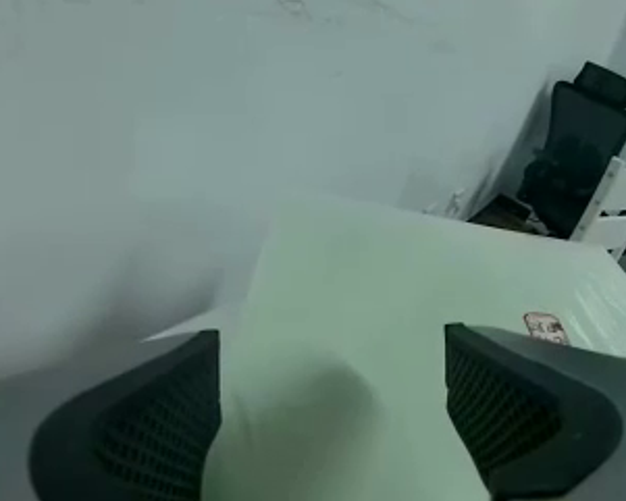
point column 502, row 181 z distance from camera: 1846 millimeters
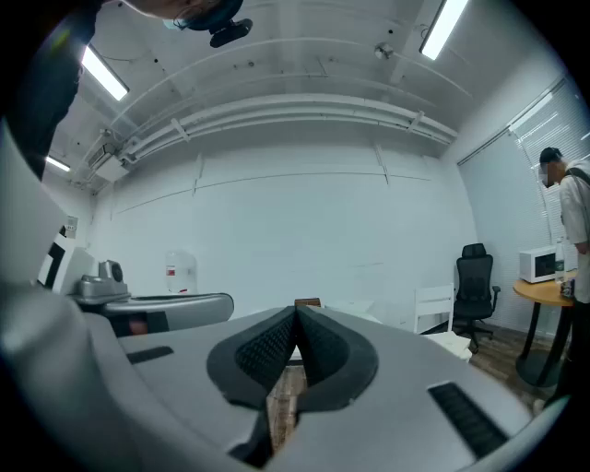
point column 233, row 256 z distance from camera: 1402 millimeters
